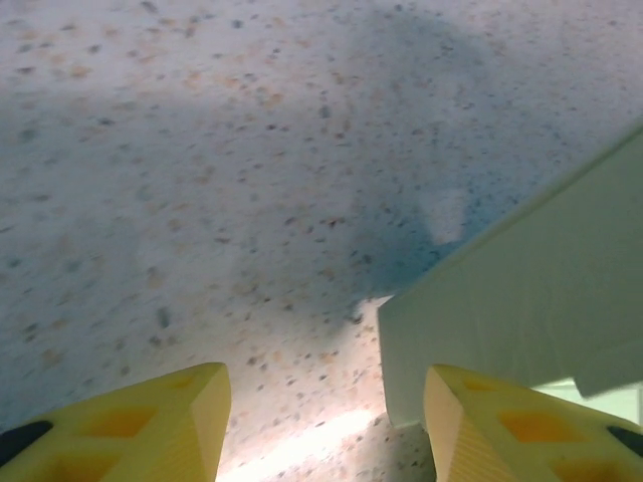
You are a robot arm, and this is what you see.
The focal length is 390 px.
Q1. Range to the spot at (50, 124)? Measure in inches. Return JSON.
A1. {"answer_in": 3.7}

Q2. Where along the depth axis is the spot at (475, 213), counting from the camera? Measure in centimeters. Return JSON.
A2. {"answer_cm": 17.7}

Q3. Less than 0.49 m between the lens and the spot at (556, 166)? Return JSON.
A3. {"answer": true}

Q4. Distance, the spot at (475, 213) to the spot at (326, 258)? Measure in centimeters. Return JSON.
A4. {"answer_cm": 8.3}

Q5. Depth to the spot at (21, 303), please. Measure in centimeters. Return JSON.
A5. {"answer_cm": 9.0}

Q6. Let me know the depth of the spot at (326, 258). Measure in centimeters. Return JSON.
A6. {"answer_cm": 13.4}

